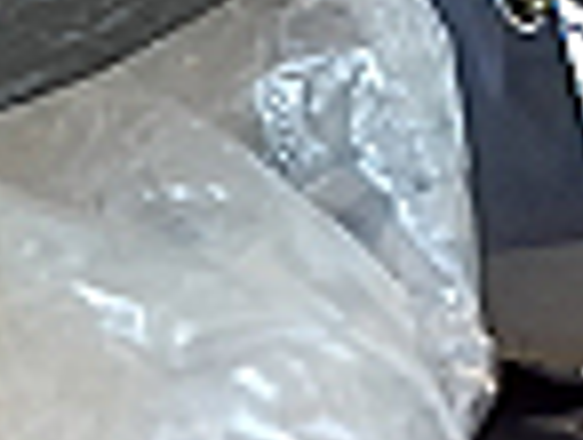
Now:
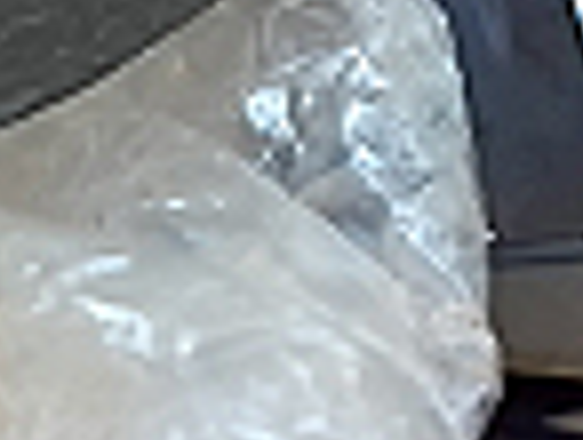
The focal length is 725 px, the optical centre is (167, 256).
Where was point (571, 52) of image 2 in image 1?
[562, 101]
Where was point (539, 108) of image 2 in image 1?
[527, 150]
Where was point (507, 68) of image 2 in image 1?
[499, 108]
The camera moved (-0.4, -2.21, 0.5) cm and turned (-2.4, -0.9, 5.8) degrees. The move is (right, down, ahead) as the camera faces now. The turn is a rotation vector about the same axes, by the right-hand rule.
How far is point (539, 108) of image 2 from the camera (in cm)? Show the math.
Match in image 1: (527, 150)
Lens distortion: small
Without the rotation = (527, 150) rotated by (2.4, 0.9, -5.8) degrees = (530, 81)
Disparity in y = 81 - 108 = -27 px
Pixels from centre = 81 - 256 = -175 px
Depth = (focal length * move down - pixels from centre * move ahead) / disparity = (725 * (-2.21) - (-175) * 0.5) / (-27) = (-1602.25 - (-87.5)) / (-27) = -1514.75 / (-27) = 56.1 cm
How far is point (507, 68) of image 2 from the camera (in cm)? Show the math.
Match in image 1: (499, 108)
Lens distortion: small
Without the rotation = (499, 108) rotated by (2.4, 0.9, -5.8) degrees = (498, 41)
Disparity in y = 41 - 68 = -27 px
Pixels from centre = 41 - 256 = -215 px
Depth = (focal length * move down - pixels from centre * move ahead) / disparity = (725 * (-2.21) - (-215) * 0.5) / (-27) = (-1602.25 - (-107.5)) / (-27) = -1494.75 / (-27) = 55.4 cm
